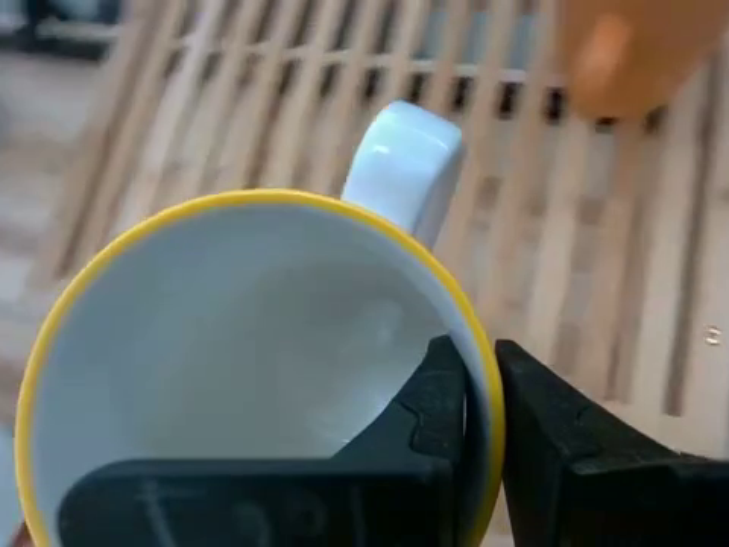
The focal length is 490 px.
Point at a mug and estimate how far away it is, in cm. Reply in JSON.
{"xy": [237, 331], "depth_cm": 12.2}
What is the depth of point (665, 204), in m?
0.24
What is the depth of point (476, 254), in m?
0.26
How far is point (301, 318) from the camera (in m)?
0.13
